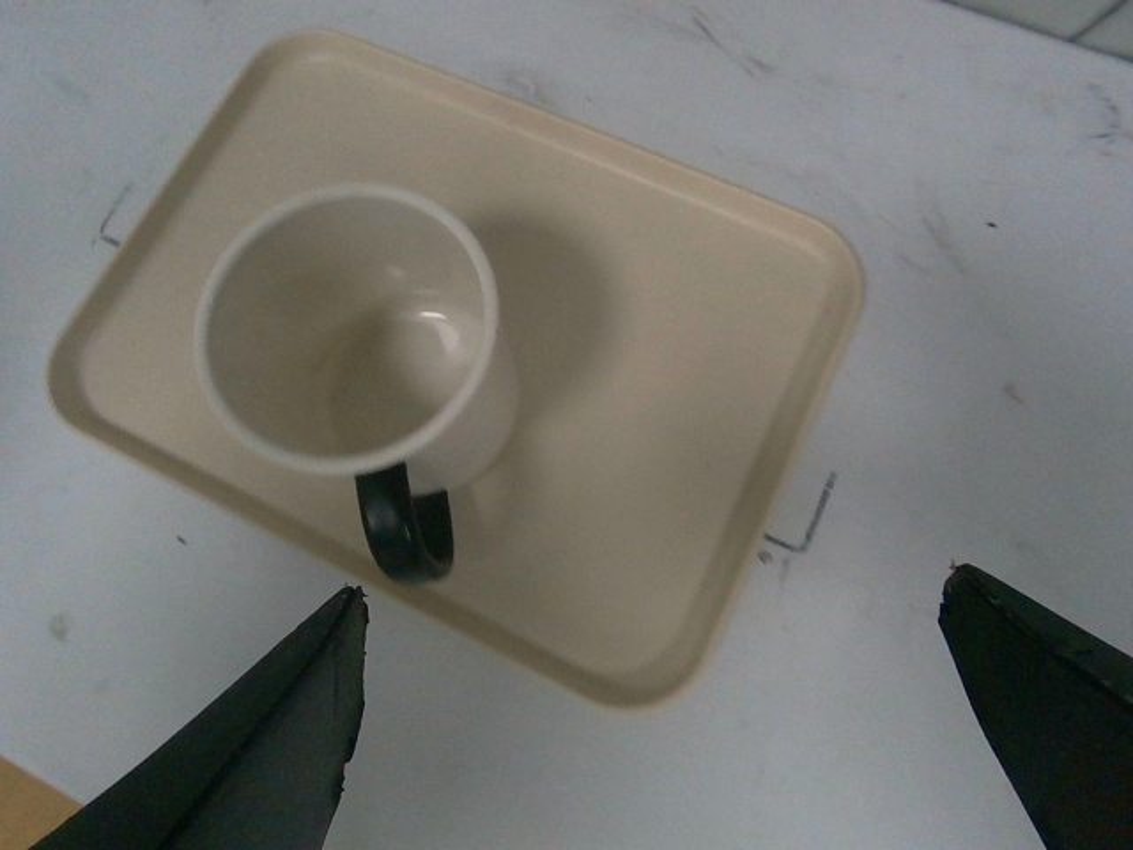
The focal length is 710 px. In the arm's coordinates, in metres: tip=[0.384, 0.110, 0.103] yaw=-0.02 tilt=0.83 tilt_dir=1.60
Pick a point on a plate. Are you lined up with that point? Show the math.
Plate: at (709, 427)
Spot straight below the gripper: (607, 633)
Error right in the image ≈ 0.042 m
Error up in the image ≈ 0.083 m
Image right, in the arm's axes = (cos(yaw), sin(yaw)) = (cos(-0.02), sin(-0.02)) = (1.000, -0.020)
Image up, in the arm's axes = (-sin(yaw), cos(yaw)) = (0.020, 1.000)
Move = error right · image right + error up · image up = 0.042 · (1.000, -0.020) + 0.083 · (0.020, 1.000) = (0.044, 0.082) m
New position = tip + move = (0.384, 0.110) + (0.044, 0.082) = (0.428, 0.192) m
Length of the move = √(0.044² + 0.082²) = 0.093 m
Lined up (within 0.02 m)? 0.093 ≥ 0.02, so no
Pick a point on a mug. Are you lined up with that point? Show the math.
Mug: at (346, 339)
Spot straight below the gripper: (607, 633)
Error right in the image ≈ -0.111 m
Error up in the image ≈ 0.120 m
Image right, in the arm's axes = (cos(yaw), sin(yaw)) = (cos(-0.02), sin(-0.02)) = (1.000, -0.020)
Image up, in the arm's axes = (-sin(yaw), cos(yaw)) = (0.020, 1.000)
Move = error right · image right + error up · image up = -0.111 · (1.000, -0.020) + 0.120 · (0.020, 1.000) = (-0.109, 0.122) m
New position = tip + move = (0.384, 0.110) + (-0.109, 0.122) = (0.275, 0.232) m
Length of the move = √((-0.109)² + 0.122²) = 0.164 m
Lined up (within 0.02 m)? 0.164 ≥ 0.02, so no
